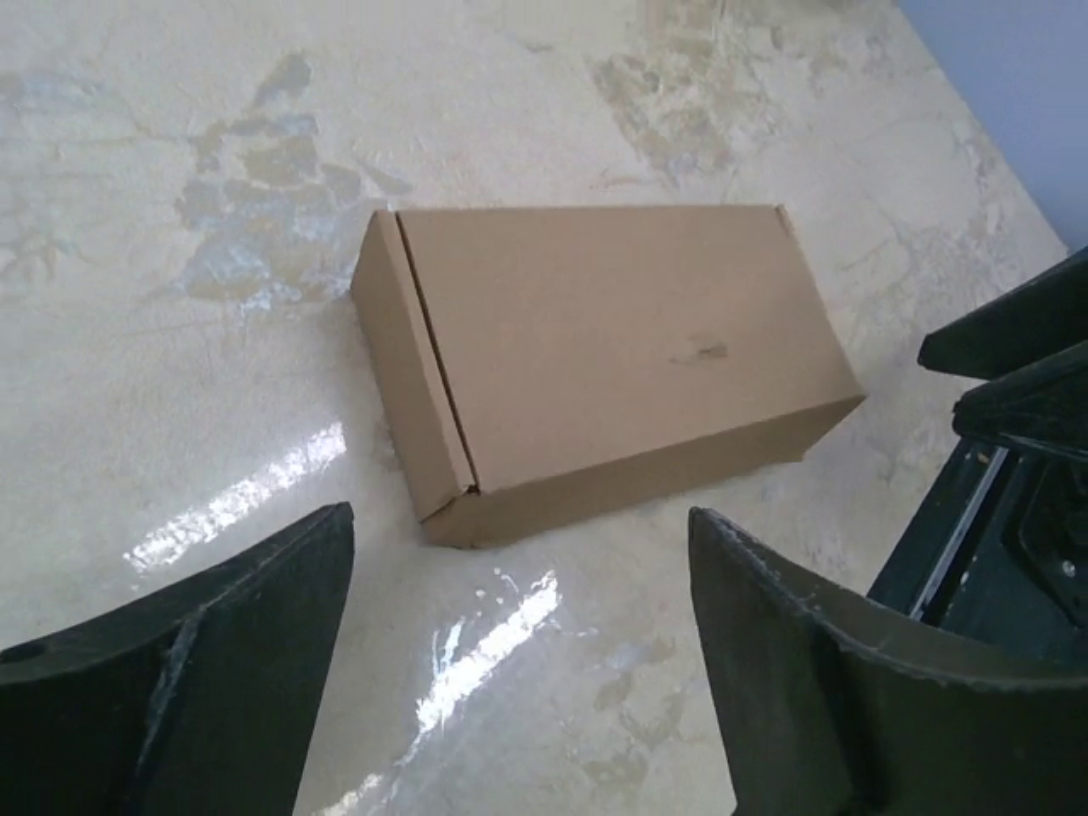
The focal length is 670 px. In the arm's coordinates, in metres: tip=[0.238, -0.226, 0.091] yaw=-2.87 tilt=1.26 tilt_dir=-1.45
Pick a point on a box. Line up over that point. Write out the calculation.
Box: at (580, 364)
Going straight down, the gripper lands at: (416, 574)
Error right in the picture: about 0.034 m
Error up in the picture: about 0.061 m
Picture right, in the arm's axes = (cos(yaw), sin(yaw)) = (cos(-2.87), sin(-2.87)) = (-0.963, -0.268)
Picture up, in the arm's axes = (-sin(yaw), cos(yaw)) = (0.268, -0.963)
Move = error right * picture right + error up * picture up = 0.034 * (-0.963, -0.268) + 0.061 * (0.268, -0.963) = (-0.016, -0.068) m
New position = tip + move = (0.238, -0.226) + (-0.016, -0.068) = (0.222, -0.294) m
Length of the move = sqrt((-0.016)^2 + (-0.068)^2) = 0.070 m
Already lined up (within 0.02 m)? 0.070 >= 0.02, so no
